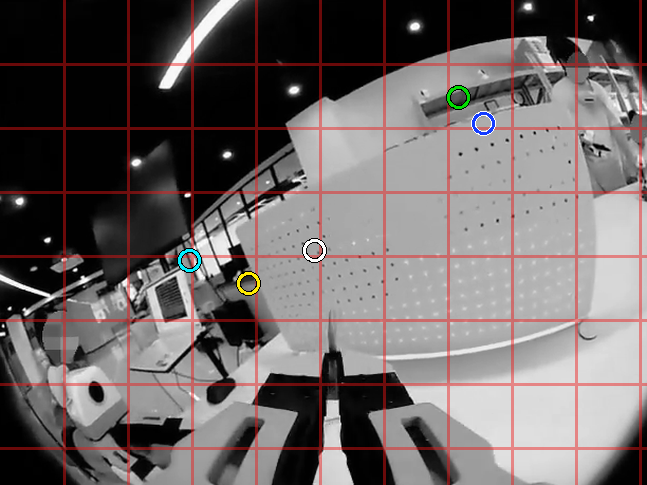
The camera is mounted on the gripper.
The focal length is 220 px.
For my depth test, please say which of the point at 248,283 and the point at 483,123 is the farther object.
The point at 248,283
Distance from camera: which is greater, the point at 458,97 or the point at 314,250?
The point at 458,97
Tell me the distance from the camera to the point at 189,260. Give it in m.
5.34 metres
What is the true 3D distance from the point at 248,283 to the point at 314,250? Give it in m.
2.19 metres
